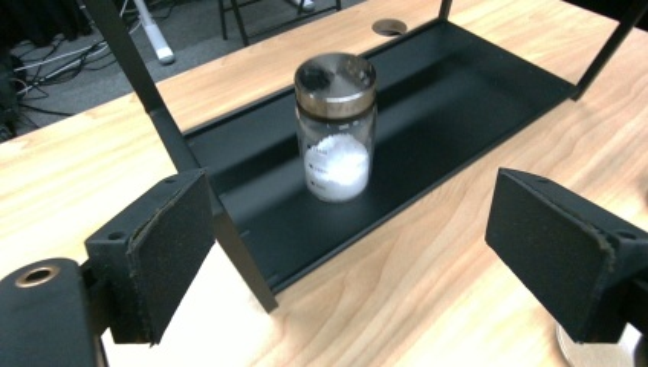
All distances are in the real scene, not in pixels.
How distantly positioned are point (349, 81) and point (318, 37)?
278mm

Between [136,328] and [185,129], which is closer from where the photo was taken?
[136,328]

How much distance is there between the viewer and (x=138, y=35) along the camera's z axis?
71.60 inches

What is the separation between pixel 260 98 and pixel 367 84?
180 millimetres

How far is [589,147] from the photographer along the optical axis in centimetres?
31.8

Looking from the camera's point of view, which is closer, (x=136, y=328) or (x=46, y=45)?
(x=136, y=328)

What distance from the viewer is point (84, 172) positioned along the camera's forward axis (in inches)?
12.46

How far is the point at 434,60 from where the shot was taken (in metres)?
0.403

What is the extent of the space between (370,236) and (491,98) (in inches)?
8.46

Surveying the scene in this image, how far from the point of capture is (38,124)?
54.66 inches

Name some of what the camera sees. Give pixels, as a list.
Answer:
- rack post (184, 153)

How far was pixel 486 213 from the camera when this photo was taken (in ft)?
0.904

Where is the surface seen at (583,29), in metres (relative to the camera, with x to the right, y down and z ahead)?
(0.364, -0.214, 0.459)

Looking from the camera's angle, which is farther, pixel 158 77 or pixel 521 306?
pixel 158 77

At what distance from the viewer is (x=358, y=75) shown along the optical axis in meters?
0.227

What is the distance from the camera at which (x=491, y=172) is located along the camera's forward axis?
0.993 feet

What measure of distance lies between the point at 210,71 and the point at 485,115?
328 millimetres

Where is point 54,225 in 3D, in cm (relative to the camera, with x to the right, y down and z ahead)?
(-22.8, 3.6, 27.9)
